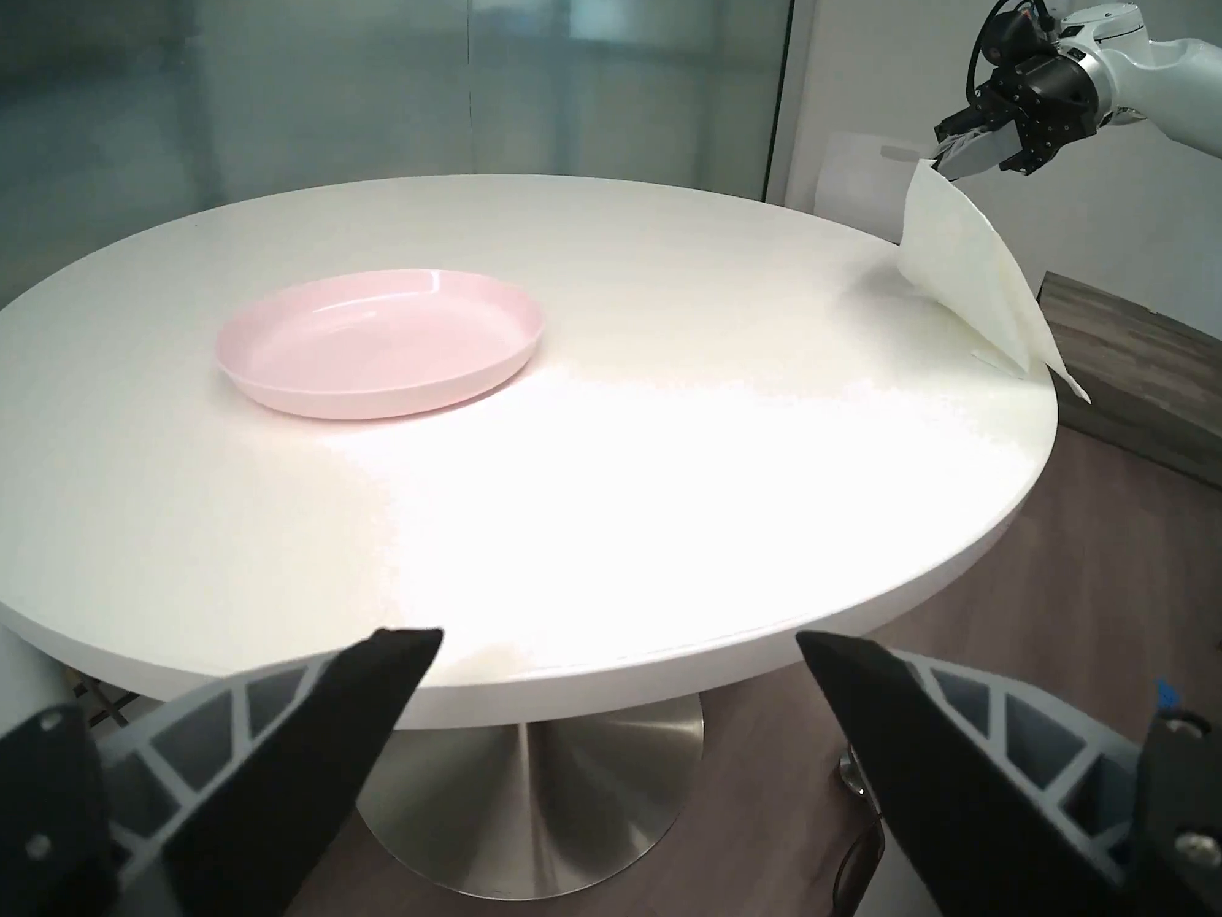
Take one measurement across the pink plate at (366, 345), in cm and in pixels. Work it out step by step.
Real span ≈ 18.0 cm
Opposite edges: (217, 360), (542, 327)
Span in pixels = √((542 - 217)² + (360 - 327)²) = 327 px
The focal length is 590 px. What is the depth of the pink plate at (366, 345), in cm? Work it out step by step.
Depth = focal length · real span / span in pixels = 590 · 18.0 / 327 = 32.5 cm
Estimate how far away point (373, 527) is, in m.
0.221
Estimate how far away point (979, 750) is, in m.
0.066
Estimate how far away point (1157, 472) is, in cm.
175.3
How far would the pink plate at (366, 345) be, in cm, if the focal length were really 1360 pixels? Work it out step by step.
Depth = focal length · real span / span in pixels = 1360 · 18.0 / 327 = 74.9 cm
